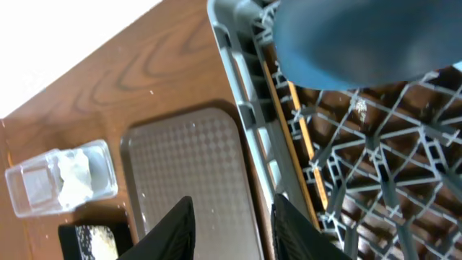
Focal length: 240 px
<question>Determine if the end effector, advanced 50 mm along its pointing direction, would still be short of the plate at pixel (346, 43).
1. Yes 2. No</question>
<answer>1</answer>
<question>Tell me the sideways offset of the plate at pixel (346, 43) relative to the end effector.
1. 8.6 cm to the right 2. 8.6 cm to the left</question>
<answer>1</answer>
